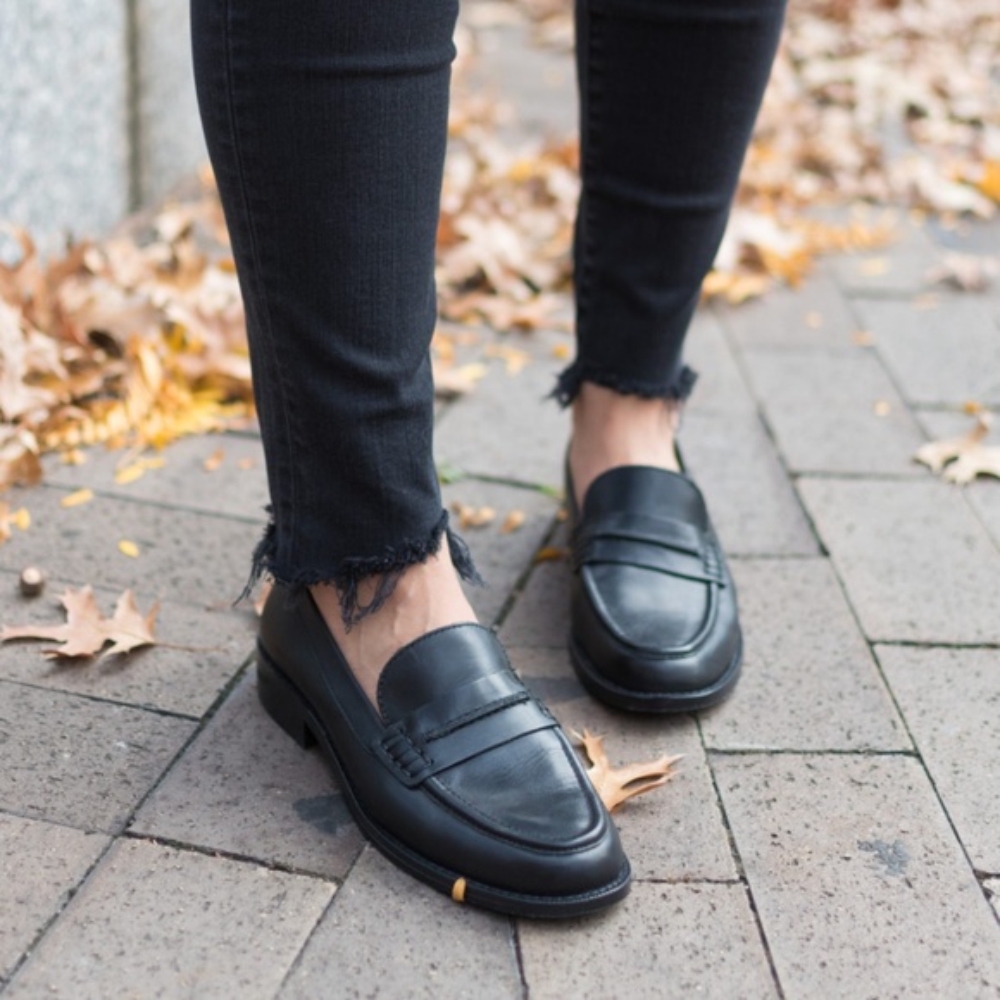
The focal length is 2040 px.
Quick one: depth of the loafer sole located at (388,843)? around 101.4 centimeters
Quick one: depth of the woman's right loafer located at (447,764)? around 100.4 centimeters
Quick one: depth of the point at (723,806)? around 107.3 centimeters
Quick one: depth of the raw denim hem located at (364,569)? around 102.2 centimeters
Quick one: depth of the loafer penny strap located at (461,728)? around 101.3 centimeters
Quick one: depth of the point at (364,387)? around 97.3 centimeters
